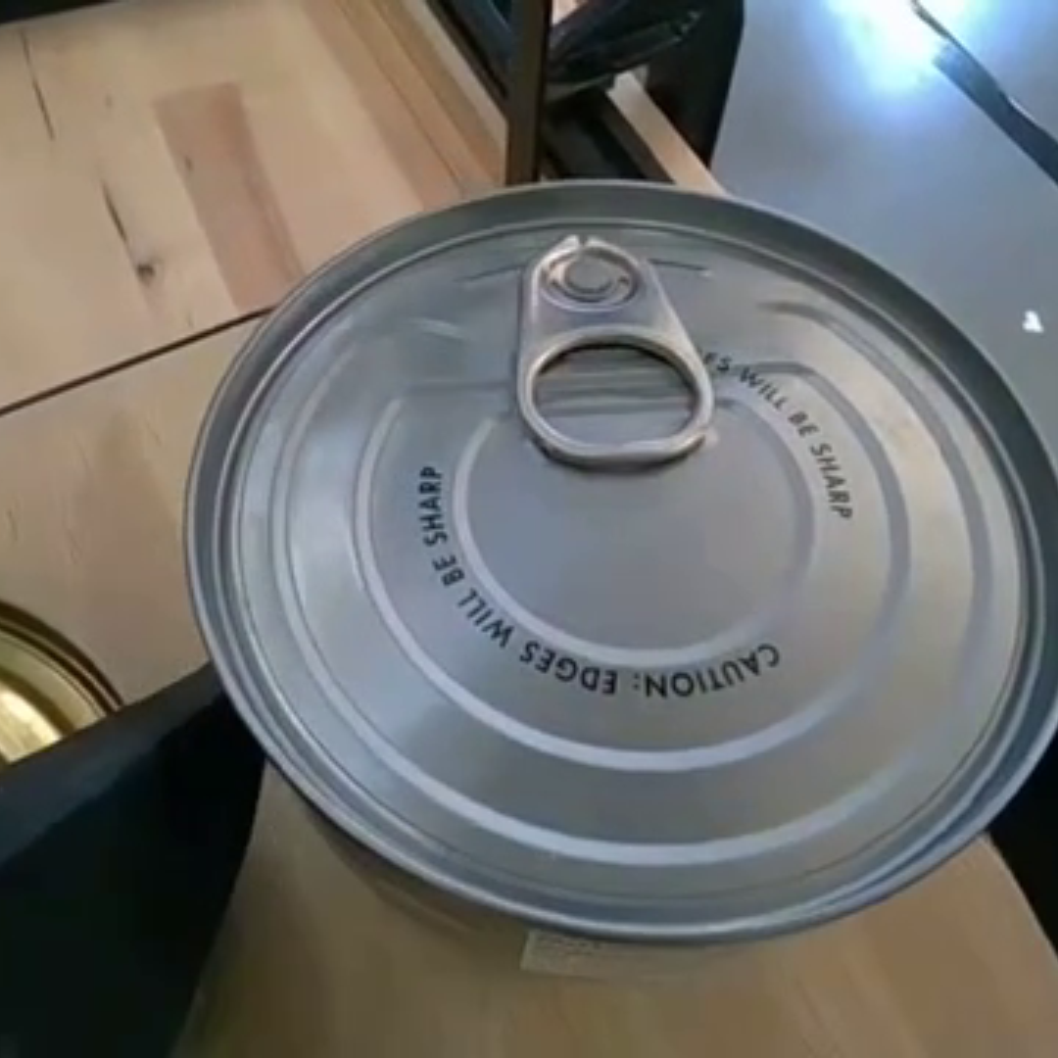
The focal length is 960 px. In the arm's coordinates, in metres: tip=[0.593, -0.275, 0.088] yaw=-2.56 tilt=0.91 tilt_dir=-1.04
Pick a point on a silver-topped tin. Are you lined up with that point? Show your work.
Silver-topped tin: pixel (633, 559)
Where the gripper would land if lowered vertically: (623, 692)
Error right in the picture ≈ -0.002 m
Error up in the picture ≈ 0.004 m
Picture right, in the arm's axes = (cos(yaw), sin(yaw)) = (cos(-2.56), sin(-2.56)) = (-0.836, -0.549)
Picture up, in the arm's axes = (-sin(yaw), cos(yaw)) = (0.549, -0.836)
Move = error right × picture right + error up × picture up = -0.002 × (-0.836, -0.549) + 0.004 × (0.549, -0.836) = (0.004, -0.002) m
Target = tip + move = (0.593, -0.275) + (0.004, -0.002) = (0.597, -0.277) m
Length of the move = √(0.004² + (-0.002)²) = 0.004 m
Lined up (within 0.02 m)? 0.004 < 0.02, so yes
